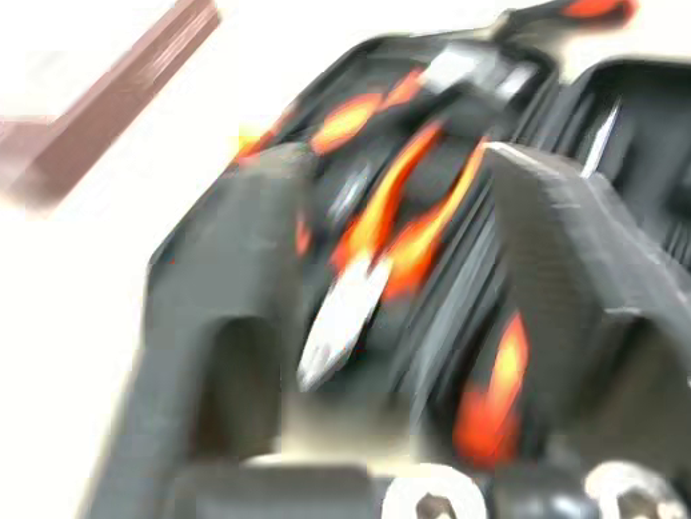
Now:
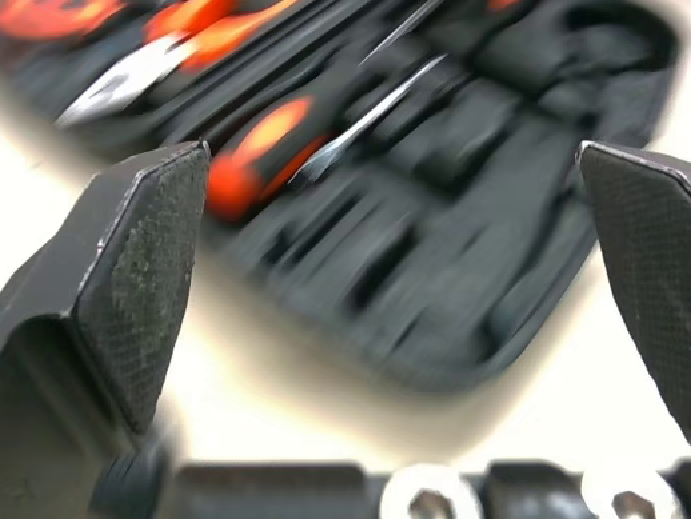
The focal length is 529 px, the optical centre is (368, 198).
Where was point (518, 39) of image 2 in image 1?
out of view
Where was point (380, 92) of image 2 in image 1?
hidden
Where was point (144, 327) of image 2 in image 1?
on the gripper
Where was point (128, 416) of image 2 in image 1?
on the gripper
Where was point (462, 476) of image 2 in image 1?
on the gripper
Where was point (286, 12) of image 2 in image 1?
[464, 203]
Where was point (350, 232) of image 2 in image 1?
hidden
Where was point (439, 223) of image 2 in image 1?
out of view
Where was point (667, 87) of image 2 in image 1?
out of view
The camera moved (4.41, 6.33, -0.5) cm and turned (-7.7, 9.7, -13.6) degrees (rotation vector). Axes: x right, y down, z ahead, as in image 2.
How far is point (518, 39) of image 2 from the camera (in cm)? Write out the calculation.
In image 1: out of view, so can't triangulate
Depth by eye ≈ 26.3 cm
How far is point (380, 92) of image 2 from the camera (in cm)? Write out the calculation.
In image 1: hidden, so can't triangulate
Depth by eye ≈ 23.1 cm
